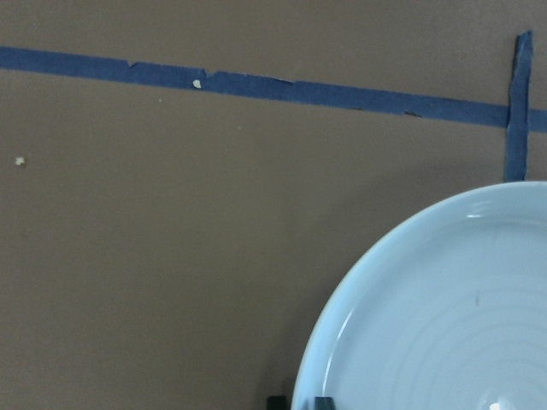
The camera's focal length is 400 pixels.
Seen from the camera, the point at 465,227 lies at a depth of 15.6cm.
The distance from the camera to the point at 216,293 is 16.0cm.
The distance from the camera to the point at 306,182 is 16.5cm.
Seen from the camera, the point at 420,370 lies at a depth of 15.5cm.
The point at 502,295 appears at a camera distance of 15.7cm.
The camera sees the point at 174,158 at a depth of 16.3cm.
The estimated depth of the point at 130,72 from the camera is 16.5cm.
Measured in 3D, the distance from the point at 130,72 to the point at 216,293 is 9.8cm.
